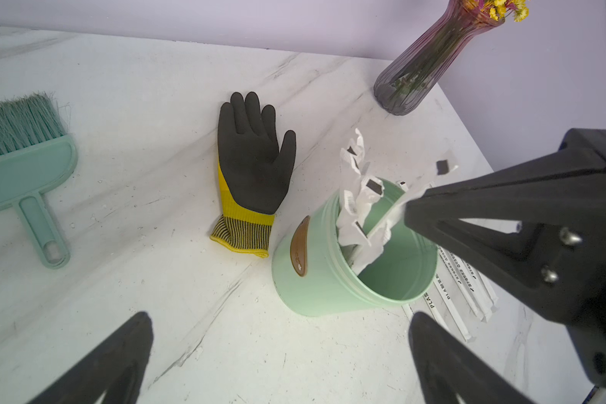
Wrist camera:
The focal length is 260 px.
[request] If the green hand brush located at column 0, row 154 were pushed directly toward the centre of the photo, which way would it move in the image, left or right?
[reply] right
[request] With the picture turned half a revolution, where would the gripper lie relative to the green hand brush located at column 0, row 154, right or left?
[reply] left
